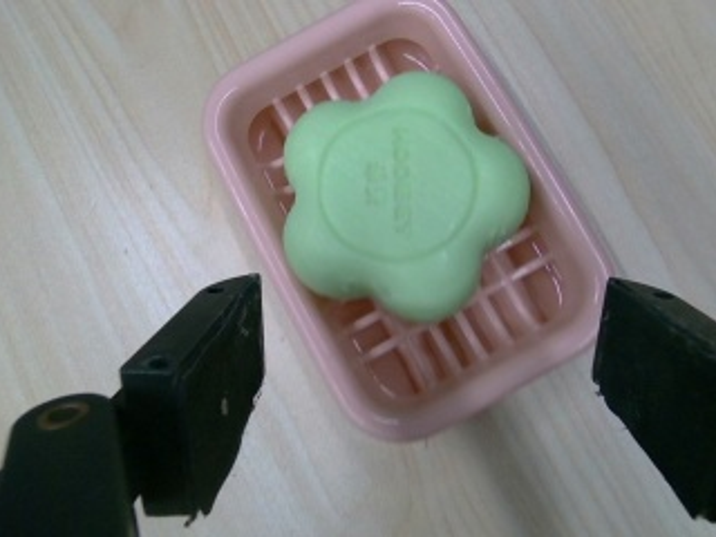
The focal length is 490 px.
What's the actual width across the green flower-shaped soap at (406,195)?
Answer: 6.2 cm
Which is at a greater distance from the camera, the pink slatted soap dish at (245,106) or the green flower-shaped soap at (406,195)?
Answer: the pink slatted soap dish
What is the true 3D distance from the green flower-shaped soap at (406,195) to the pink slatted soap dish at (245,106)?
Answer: 6.6 cm
